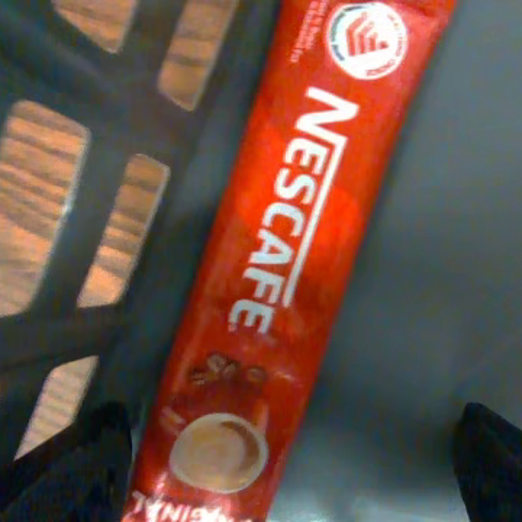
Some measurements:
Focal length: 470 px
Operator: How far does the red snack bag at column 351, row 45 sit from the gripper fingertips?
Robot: Around 74 millimetres, I'd say.
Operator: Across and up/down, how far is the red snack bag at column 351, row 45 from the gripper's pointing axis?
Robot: Move the gripper 12 millimetres to the right and 70 millimetres up.
